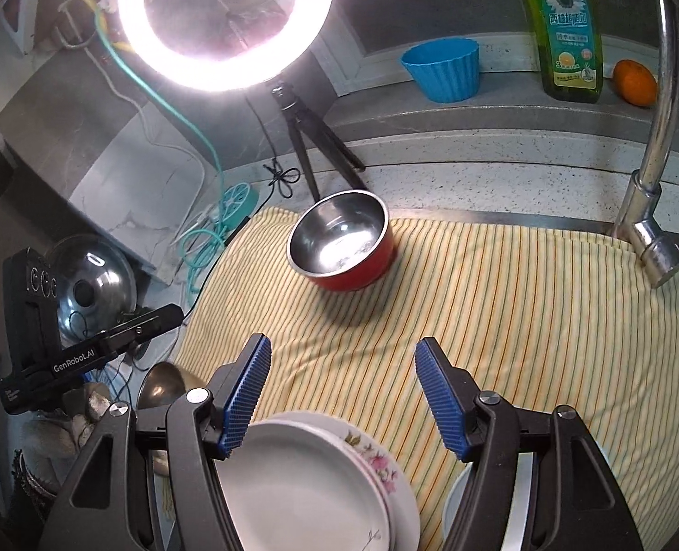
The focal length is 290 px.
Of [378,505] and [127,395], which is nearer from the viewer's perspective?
[378,505]

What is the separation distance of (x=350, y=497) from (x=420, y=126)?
1.436 feet

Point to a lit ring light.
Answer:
(223,31)

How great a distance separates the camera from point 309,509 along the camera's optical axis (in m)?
0.195

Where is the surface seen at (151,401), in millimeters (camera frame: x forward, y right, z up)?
(289, -247, -168)

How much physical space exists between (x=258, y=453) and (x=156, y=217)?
21.99 inches

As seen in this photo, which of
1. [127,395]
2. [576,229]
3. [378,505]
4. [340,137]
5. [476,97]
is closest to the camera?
[378,505]

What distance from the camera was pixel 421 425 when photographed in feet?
0.658

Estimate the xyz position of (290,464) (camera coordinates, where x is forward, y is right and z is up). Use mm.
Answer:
(218, -45, -175)

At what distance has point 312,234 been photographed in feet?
1.045

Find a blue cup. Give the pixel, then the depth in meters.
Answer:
(445, 70), 0.260 meters

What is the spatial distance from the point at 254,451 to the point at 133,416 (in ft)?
0.675

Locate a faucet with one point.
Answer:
(654,168)

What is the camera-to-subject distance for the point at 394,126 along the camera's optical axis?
0.372 metres

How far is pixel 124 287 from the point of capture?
0.594 meters

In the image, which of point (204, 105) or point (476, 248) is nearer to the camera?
point (476, 248)

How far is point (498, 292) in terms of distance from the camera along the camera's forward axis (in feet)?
0.739

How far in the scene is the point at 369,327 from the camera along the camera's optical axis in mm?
269

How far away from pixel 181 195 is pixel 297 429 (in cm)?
61.1

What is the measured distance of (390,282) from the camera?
0.285m
